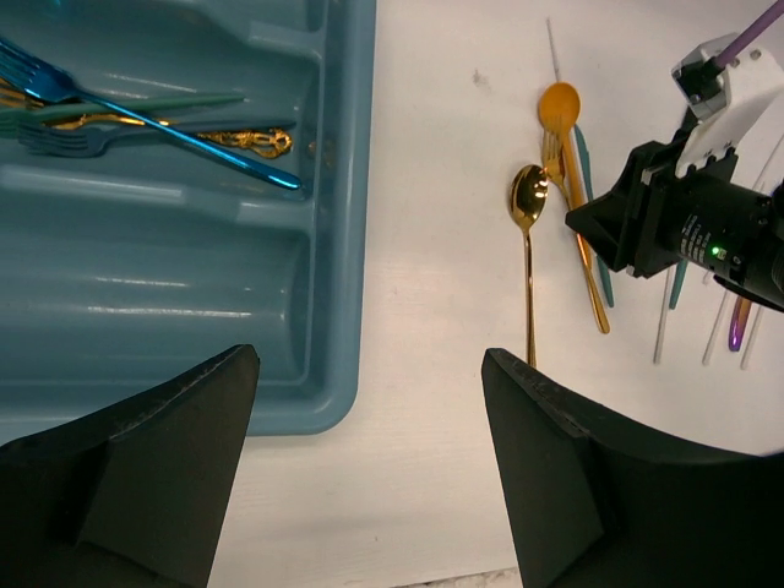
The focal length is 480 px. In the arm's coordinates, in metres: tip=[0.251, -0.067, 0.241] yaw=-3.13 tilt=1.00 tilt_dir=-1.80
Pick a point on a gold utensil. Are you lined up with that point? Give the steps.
Gold utensil: at (251, 141)
Going straight down, the gripper lands at: (277, 344)
Error right in the picture ≈ -0.023 m
Error up in the picture ≈ 0.149 m
Picture right, in the arm's axes = (cos(yaw), sin(yaw)) = (cos(-3.13), sin(-3.13)) = (-1.000, -0.012)
Picture up, in the arm's axes = (-sin(yaw), cos(yaw)) = (0.012, -1.000)
Move = error right × picture right + error up × picture up = -0.023 × (-1.000, -0.012) + 0.149 × (0.012, -1.000) = (0.025, -0.149) m
Goal = tip + move = (0.251, -0.067) + (0.025, -0.149) = (0.276, -0.216) m
Distance to move = √(0.025² + (-0.149)²) = 0.151 m
Lined up (within 0.02 m)? 0.151 ≥ 0.02, so no
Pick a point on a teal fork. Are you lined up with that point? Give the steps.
Teal fork: at (92, 142)
Going straight down, the gripper lands at: (277, 344)
Error right in the picture ≈ -0.126 m
Error up in the picture ≈ 0.133 m
Picture right, in the arm's axes = (cos(yaw), sin(yaw)) = (cos(-3.13), sin(-3.13)) = (-1.000, -0.012)
Picture up, in the arm's axes = (-sin(yaw), cos(yaw)) = (0.012, -1.000)
Move = error right × picture right + error up × picture up = -0.126 × (-1.000, -0.012) + 0.133 × (0.012, -1.000) = (0.128, -0.131) m
Goal = tip + move = (0.251, -0.067) + (0.128, -0.131) = (0.379, -0.198) m
Distance to move = √(0.128² + (-0.131)²) = 0.183 m
Lined up (within 0.02 m)? 0.183 ≥ 0.02, so no
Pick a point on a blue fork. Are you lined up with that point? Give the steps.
Blue fork: at (147, 120)
Going straight down, the gripper lands at: (277, 344)
Error right in the picture ≈ -0.093 m
Error up in the picture ≈ 0.152 m
Picture right, in the arm's axes = (cos(yaw), sin(yaw)) = (cos(-3.13), sin(-3.13)) = (-1.000, -0.012)
Picture up, in the arm's axes = (-sin(yaw), cos(yaw)) = (0.012, -1.000)
Move = error right × picture right + error up × picture up = -0.093 × (-1.000, -0.012) + 0.152 × (0.012, -1.000) = (0.095, -0.151) m
Goal = tip + move = (0.251, -0.067) + (0.095, -0.151) = (0.346, -0.218) m
Distance to move = √(0.095² + (-0.151)²) = 0.178 m
Lined up (within 0.02 m)? 0.178 ≥ 0.02, so no
